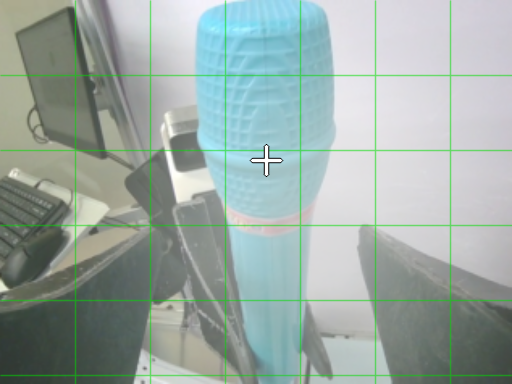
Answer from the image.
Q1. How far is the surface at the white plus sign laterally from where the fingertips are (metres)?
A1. right by 0.002 metres

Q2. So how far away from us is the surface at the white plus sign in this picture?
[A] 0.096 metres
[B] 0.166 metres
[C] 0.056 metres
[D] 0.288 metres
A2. A

